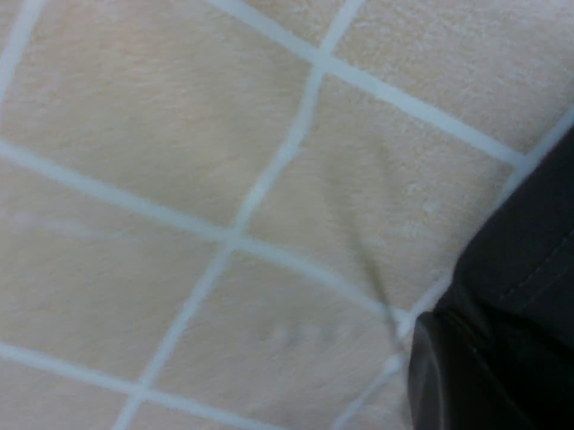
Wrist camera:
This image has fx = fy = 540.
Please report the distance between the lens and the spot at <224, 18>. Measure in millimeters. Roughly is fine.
Roughly 85 mm
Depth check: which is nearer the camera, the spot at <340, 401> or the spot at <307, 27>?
The spot at <307, 27>
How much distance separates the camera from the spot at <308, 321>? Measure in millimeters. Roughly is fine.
Roughly 113 mm
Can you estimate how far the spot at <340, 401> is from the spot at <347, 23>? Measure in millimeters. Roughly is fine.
Roughly 81 mm
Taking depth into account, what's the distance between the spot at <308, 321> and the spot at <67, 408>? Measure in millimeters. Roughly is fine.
Roughly 54 mm
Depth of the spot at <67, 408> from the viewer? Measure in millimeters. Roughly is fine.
Roughly 111 mm
